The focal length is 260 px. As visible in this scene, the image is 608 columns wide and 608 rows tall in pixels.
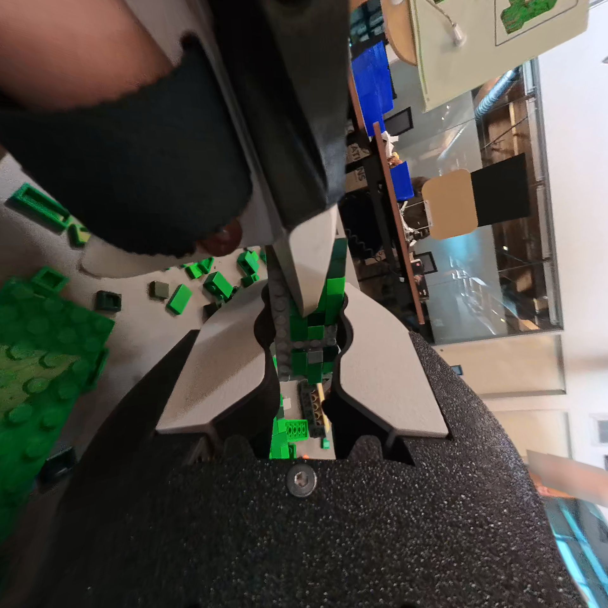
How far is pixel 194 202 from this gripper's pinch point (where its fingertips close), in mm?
101

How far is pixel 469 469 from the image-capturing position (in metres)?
0.055

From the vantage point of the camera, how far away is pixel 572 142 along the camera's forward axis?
2.695 metres

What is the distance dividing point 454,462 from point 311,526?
34 millimetres

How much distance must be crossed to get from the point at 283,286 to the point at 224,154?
2.47 inches

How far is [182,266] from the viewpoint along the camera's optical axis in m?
0.146

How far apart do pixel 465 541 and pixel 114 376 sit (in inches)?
4.81

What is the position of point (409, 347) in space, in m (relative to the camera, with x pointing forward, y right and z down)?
(0.086, 0.036, 0.015)

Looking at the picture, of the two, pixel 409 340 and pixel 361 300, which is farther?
pixel 361 300

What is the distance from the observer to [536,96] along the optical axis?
8.889ft

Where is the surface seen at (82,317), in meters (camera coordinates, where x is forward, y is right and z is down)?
(0.093, -0.080, 0.005)

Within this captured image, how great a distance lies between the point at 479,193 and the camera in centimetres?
133.6

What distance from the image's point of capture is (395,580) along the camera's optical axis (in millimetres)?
38

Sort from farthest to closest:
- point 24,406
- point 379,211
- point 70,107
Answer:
point 379,211 > point 24,406 > point 70,107

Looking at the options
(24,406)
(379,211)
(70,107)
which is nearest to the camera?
(70,107)

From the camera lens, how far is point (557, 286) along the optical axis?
313.8 centimetres

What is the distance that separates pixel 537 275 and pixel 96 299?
438.3 cm

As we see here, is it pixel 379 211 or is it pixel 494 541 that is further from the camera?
pixel 379 211

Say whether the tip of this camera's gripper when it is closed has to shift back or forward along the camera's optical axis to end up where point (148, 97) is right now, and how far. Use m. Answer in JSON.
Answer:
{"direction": "back", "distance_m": 0.109}

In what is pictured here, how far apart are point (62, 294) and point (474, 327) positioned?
438.5 cm

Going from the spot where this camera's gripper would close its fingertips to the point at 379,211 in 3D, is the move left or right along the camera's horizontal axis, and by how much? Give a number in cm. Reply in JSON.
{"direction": "right", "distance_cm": 45.9}

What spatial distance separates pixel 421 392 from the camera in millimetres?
71

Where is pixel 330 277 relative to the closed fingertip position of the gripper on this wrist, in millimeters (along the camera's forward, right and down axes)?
(-36, 11, -1)

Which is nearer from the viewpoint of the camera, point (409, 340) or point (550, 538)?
point (550, 538)

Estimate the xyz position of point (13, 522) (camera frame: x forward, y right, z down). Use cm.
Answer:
(6.9, -7.9, 5.9)

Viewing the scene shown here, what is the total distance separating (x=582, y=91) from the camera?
8.382 ft
